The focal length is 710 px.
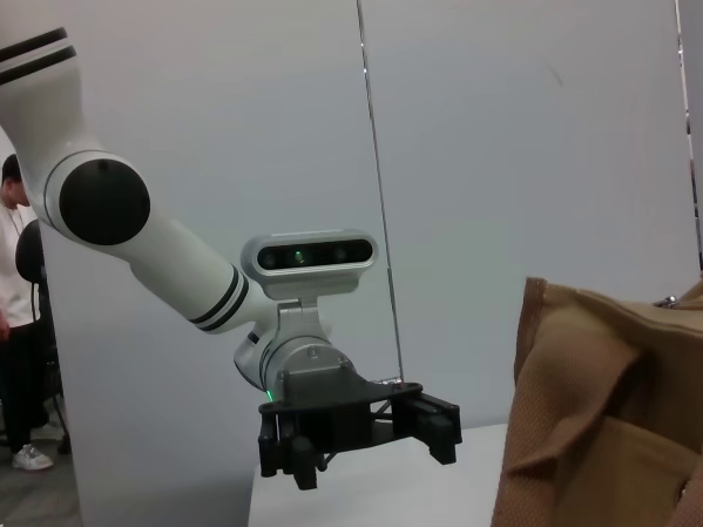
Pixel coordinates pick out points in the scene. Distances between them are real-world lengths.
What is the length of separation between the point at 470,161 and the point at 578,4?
233 mm

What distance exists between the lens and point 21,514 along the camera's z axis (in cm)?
212.7

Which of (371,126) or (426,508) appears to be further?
(371,126)

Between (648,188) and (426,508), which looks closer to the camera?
(426,508)

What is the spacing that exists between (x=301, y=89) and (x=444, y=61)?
0.177 m

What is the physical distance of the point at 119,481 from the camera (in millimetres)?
840

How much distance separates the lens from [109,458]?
2.748 ft

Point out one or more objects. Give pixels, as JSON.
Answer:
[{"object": "person", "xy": [11, 310]}]

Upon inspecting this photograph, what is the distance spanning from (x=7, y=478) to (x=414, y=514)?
2.243m

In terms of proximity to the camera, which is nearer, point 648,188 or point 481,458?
point 481,458

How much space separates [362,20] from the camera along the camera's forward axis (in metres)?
0.848

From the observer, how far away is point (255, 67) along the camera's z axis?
0.838m

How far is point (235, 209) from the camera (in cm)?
84.5

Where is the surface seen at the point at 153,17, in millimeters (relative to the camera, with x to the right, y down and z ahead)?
(-226, -281, 823)

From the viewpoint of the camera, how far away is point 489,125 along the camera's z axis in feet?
2.854

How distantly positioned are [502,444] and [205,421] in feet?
1.139

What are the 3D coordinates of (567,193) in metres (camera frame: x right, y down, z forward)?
(0.269, -0.088, 0.884)

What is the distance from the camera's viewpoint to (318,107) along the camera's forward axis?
84.8 centimetres
